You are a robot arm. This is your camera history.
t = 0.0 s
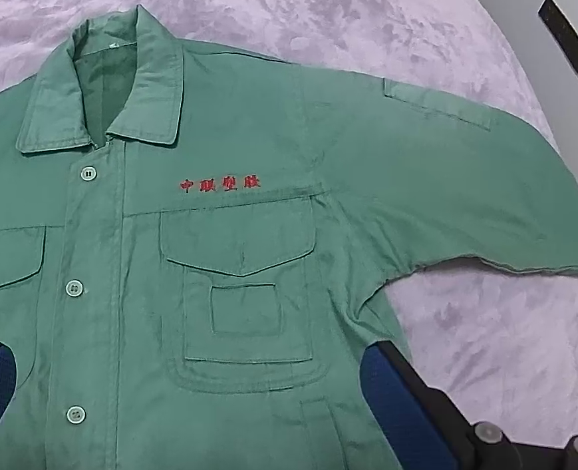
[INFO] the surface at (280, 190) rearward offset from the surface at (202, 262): 5 cm
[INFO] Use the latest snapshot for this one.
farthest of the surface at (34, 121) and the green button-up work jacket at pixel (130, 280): the surface at (34, 121)
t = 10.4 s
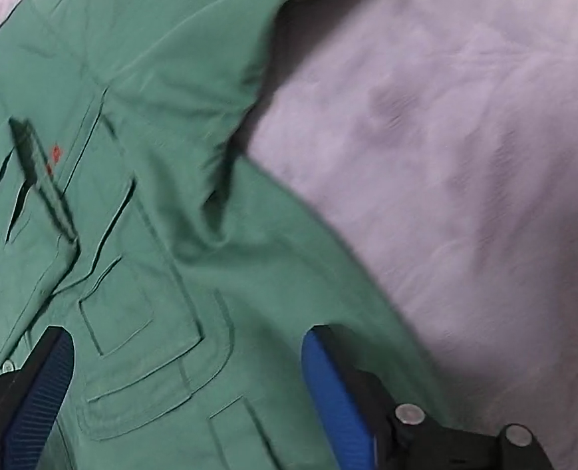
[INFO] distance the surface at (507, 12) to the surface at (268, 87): 10 cm
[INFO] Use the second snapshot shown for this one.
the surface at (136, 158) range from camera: 18 cm
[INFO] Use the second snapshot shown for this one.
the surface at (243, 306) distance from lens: 17 cm
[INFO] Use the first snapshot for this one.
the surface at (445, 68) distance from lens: 40 cm
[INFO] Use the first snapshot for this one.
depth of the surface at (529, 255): 32 cm
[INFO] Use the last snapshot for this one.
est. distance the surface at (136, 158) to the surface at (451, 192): 14 cm
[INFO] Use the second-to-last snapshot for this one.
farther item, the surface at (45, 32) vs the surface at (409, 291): the surface at (45, 32)
